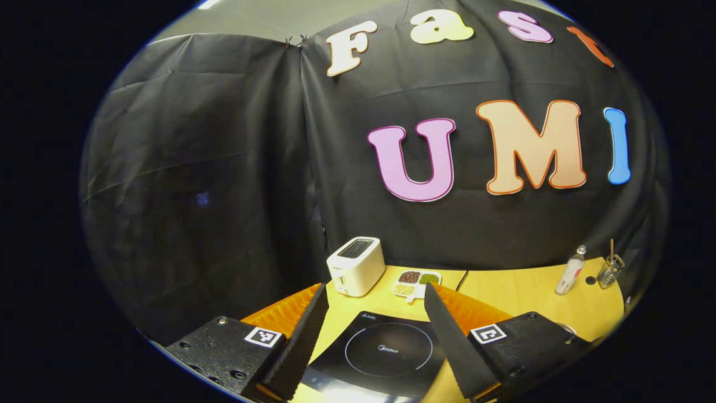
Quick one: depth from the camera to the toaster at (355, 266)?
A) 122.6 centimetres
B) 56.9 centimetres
B

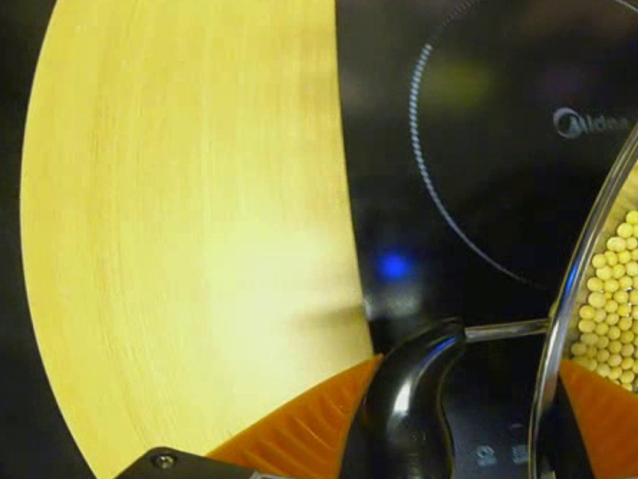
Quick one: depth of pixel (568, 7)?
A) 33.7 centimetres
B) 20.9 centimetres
B

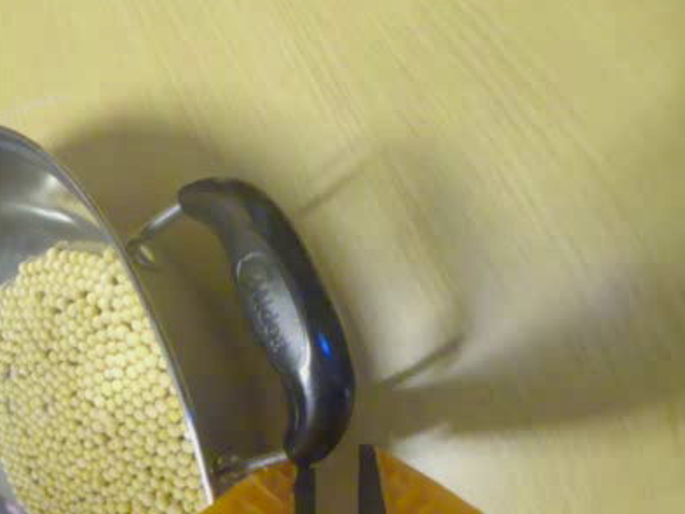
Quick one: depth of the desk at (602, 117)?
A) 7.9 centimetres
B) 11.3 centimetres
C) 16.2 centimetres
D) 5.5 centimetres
C

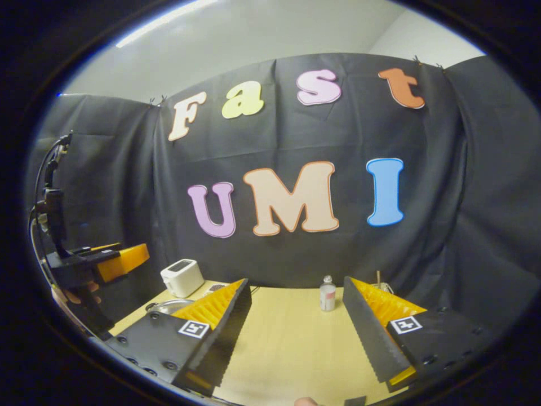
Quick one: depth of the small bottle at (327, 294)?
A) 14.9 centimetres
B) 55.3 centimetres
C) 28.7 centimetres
B

